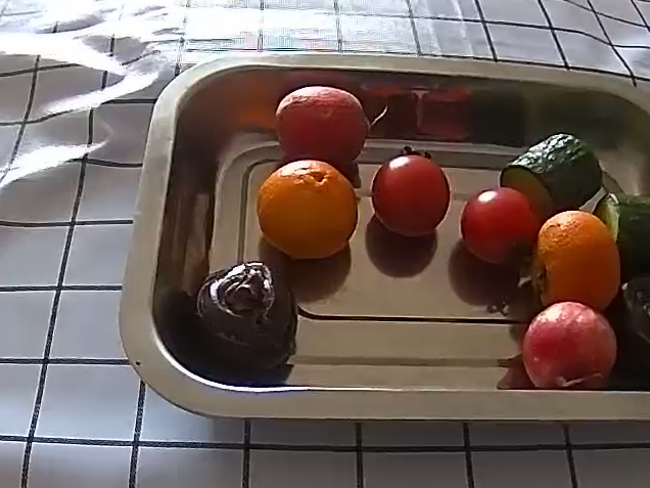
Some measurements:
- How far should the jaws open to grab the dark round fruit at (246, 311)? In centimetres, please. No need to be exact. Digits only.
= 4
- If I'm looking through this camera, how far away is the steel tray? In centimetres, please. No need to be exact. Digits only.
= 31
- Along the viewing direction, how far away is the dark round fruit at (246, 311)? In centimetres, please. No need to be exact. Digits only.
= 28
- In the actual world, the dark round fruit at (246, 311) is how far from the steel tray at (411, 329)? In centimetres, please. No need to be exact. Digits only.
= 7
